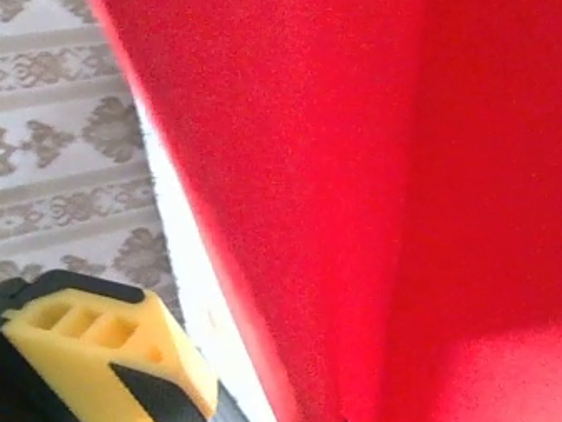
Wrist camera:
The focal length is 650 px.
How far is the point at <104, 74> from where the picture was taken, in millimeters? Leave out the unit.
682

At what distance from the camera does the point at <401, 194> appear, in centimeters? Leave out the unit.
13

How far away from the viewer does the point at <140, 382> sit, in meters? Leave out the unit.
0.16

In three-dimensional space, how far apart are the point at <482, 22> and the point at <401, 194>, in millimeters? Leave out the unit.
37

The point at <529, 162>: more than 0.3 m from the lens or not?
no

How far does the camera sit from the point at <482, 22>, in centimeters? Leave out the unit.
12

